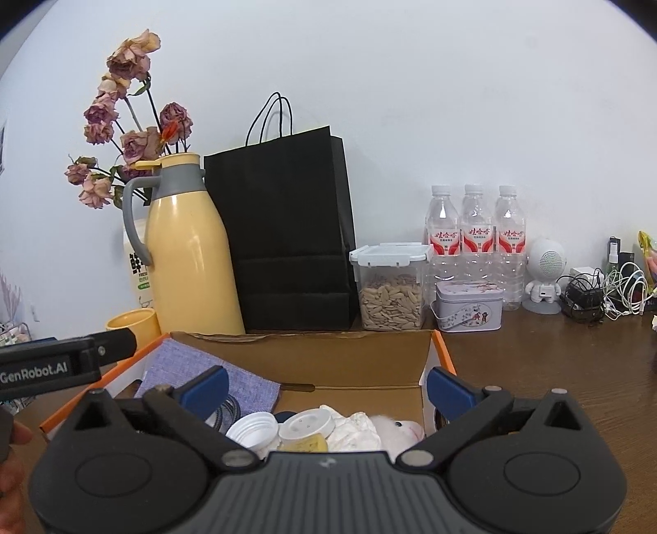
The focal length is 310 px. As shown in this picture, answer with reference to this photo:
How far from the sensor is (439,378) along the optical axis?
11.7 cm

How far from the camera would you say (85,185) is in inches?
16.05

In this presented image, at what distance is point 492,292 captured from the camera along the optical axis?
1.379ft

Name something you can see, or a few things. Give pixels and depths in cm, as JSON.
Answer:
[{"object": "box", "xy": [442, 353], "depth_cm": 25.0}]

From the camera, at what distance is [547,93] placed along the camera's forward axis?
0.387 m

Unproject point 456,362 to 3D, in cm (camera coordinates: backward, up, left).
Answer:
(-36.2, -8.5, -16.4)

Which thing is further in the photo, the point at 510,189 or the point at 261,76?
the point at 261,76

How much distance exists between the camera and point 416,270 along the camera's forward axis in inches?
16.92

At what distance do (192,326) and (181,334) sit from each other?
0.059 m

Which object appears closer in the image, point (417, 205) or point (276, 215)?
point (276, 215)

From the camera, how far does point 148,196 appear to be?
0.513 m

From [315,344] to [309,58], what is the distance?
554 millimetres

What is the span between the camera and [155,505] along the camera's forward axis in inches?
1.45

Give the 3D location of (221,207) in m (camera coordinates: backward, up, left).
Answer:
(-0.516, 0.162, 0.195)

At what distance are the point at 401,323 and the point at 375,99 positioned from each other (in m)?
0.414

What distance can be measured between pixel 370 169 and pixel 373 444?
0.491 m

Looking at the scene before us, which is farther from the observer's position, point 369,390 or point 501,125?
point 501,125

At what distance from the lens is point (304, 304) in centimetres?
51.2
